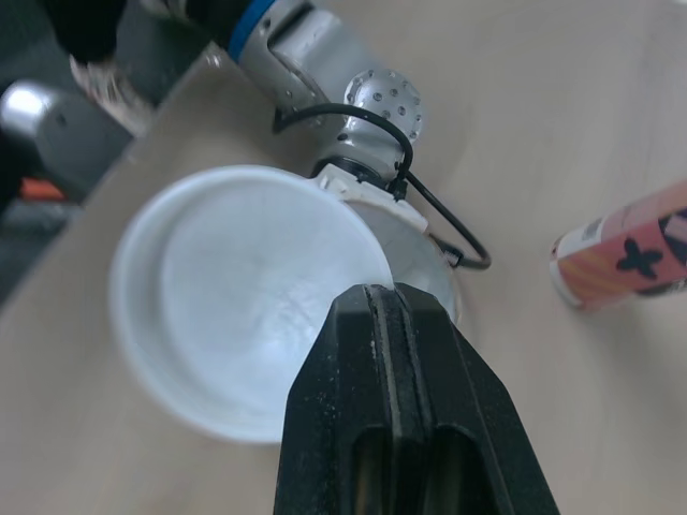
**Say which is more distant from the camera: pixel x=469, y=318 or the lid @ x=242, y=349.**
pixel x=469, y=318

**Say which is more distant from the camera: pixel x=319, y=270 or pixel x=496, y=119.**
pixel x=496, y=119

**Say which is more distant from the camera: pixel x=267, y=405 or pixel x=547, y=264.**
pixel x=547, y=264

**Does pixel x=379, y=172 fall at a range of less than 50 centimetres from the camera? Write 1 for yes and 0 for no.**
1

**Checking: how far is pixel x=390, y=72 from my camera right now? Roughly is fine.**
25 centimetres

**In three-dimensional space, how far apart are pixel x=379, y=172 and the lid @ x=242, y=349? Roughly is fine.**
15 centimetres

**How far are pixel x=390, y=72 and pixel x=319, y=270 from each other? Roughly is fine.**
18 centimetres

